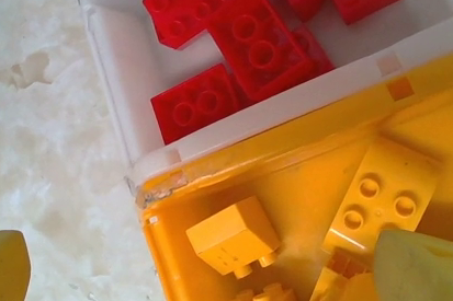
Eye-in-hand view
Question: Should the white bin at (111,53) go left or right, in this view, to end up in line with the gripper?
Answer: right

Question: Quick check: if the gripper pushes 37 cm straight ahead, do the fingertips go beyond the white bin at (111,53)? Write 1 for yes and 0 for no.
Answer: 1

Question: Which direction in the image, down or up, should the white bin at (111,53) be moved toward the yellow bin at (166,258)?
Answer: down

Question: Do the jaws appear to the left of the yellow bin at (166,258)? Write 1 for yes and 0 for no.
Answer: 0

